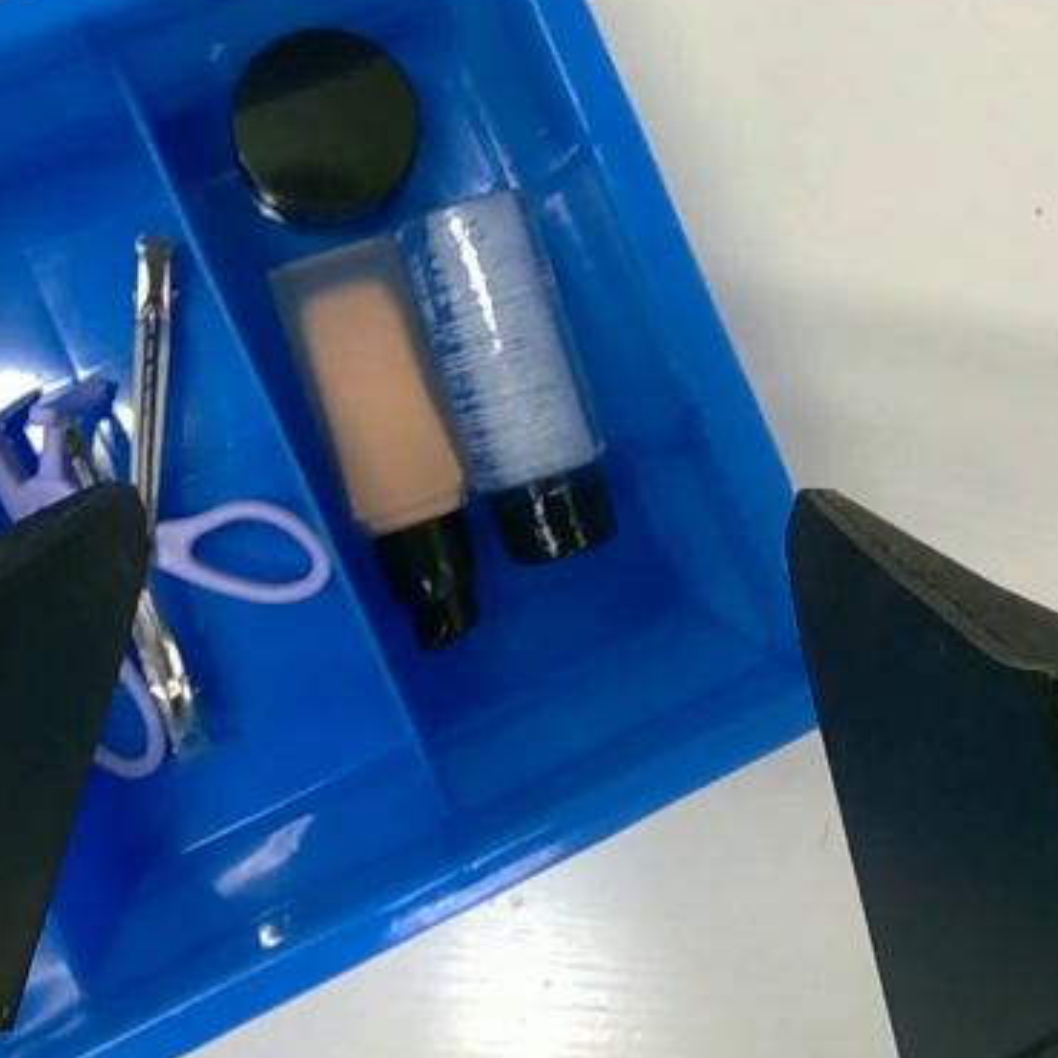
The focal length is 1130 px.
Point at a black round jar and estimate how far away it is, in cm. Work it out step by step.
Location: (326, 125)
Edge pixels: (326, 33), (326, 225)
Size in the image = 225 − 33 = 192 px
True size ≈ 4.6 cm
Depth = focal length × true size ÷ size in the image = 1130 × 4.6 ÷ 192 = 27.1 cm
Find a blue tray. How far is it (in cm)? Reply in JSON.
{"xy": [553, 705], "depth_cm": 28.4}
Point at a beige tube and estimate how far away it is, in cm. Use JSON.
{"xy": [369, 418], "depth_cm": 26.9}
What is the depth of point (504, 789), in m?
0.244
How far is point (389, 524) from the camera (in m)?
0.270
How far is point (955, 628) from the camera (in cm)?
9.5
